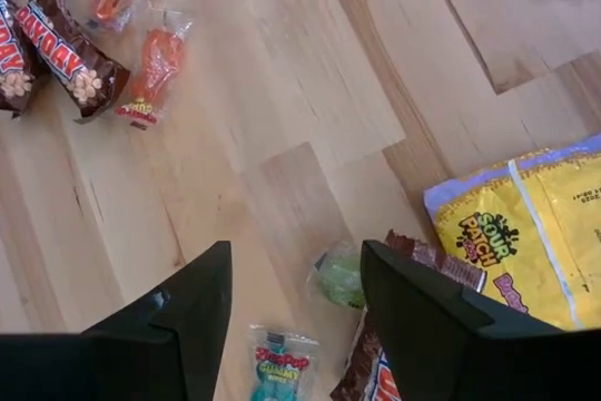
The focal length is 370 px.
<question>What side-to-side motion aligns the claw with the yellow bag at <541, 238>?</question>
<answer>About 10.4 centimeters to the right, I think.</answer>
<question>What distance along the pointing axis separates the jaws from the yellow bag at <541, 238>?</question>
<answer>I'd say 4.2 centimeters.</answer>
